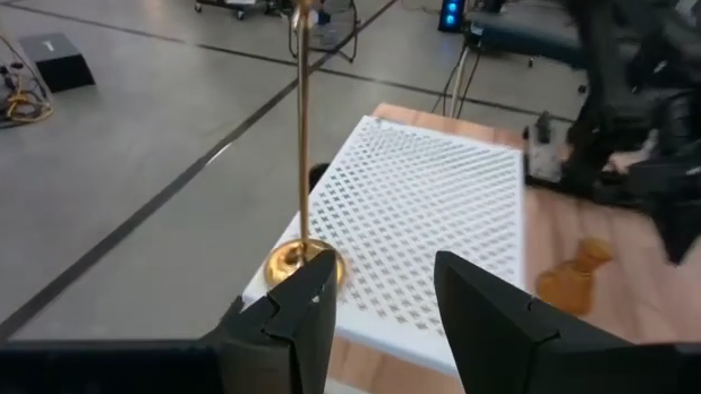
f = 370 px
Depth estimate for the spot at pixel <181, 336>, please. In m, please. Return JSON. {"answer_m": 1.26}
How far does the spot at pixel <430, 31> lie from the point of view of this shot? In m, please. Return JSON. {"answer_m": 3.68}
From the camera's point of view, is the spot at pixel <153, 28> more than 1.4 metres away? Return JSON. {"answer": true}
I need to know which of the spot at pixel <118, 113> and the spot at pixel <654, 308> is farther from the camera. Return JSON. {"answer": "spot at pixel <118, 113>"}
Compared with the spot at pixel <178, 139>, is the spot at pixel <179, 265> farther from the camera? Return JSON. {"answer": false}
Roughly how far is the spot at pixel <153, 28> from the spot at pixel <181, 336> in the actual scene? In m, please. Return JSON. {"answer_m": 3.11}
